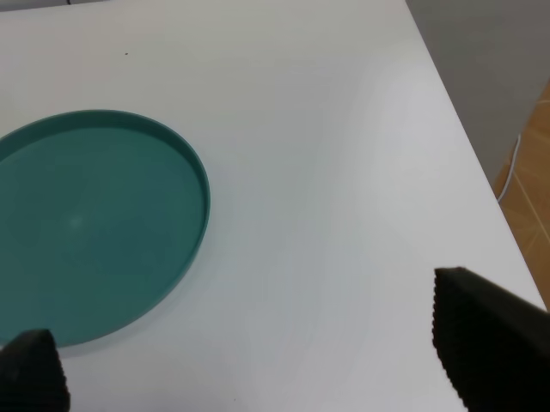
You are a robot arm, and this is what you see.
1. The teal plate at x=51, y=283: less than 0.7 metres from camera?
Yes
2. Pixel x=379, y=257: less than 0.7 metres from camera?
Yes
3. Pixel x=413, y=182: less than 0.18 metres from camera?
No
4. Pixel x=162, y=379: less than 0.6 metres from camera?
Yes
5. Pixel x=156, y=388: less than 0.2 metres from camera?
No
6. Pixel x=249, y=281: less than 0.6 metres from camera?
Yes
